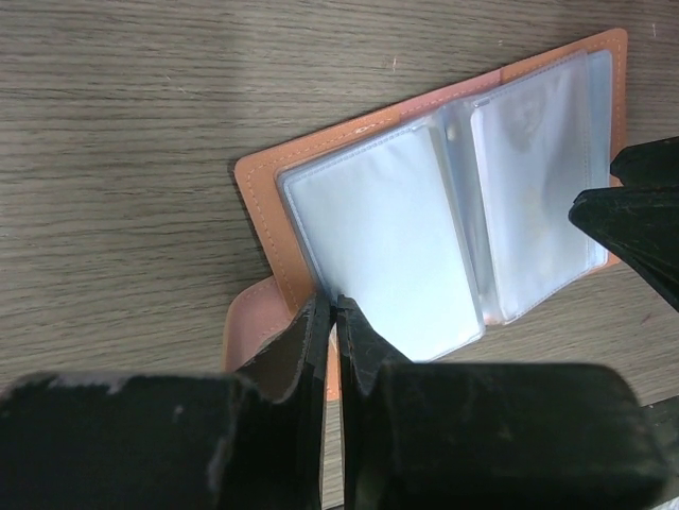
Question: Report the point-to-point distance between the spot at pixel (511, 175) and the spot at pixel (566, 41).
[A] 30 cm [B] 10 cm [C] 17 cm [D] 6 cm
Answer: D

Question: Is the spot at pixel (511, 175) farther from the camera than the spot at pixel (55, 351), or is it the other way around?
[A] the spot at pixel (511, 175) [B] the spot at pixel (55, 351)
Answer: A

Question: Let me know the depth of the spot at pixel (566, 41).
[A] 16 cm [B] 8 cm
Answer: A

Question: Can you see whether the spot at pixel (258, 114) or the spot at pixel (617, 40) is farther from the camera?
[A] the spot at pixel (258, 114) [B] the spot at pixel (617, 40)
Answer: B

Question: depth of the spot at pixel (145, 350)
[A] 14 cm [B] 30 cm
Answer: A

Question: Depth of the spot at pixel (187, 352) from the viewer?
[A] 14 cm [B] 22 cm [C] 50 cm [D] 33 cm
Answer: A

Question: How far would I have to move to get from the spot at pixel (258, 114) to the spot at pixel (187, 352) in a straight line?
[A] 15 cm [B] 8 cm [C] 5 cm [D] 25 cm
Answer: B

